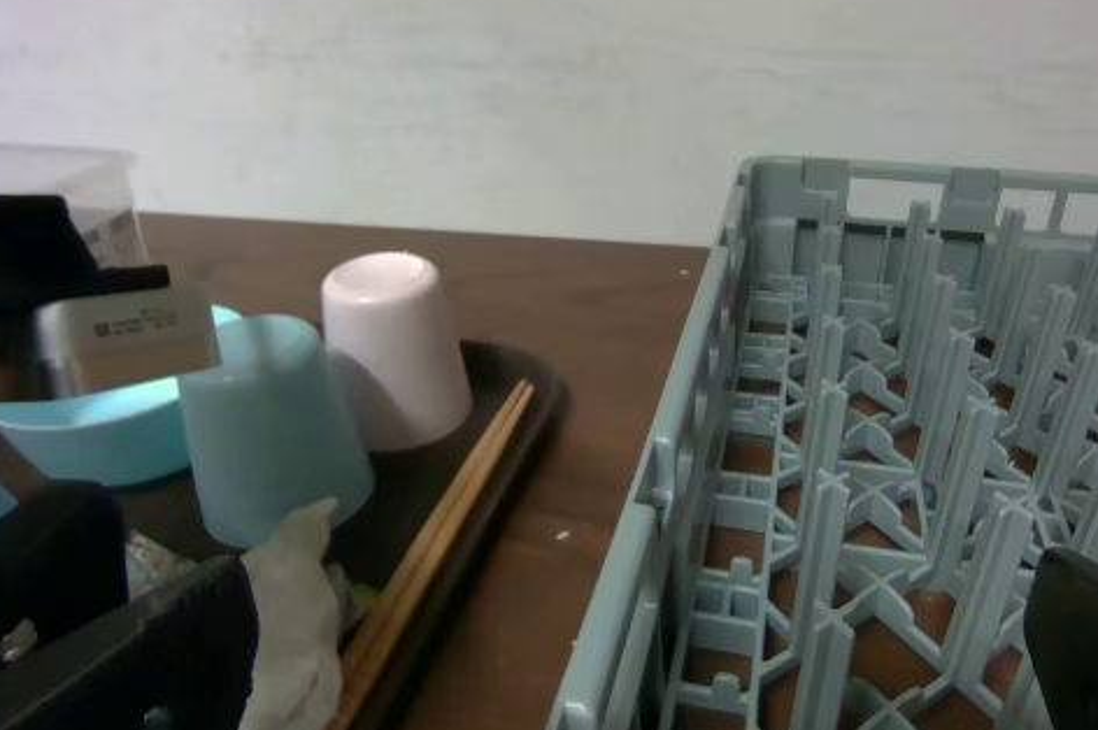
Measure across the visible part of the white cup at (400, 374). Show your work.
True span ≈ 10.2 cm
Endpoints: (370, 253), (419, 447)
Span in the image = √((419 - 370)² + (447 - 253)²) = 200 px
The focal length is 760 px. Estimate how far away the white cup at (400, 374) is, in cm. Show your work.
Depth = focal length × true span / span in the image = 760 × 10.2 / 200 = 38.8 cm
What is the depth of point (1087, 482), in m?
0.353
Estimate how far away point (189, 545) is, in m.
0.329
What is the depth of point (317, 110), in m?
0.617
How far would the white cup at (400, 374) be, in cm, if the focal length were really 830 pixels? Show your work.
Depth = focal length × true span / span in the image = 830 × 10.2 / 200 = 42.3 cm
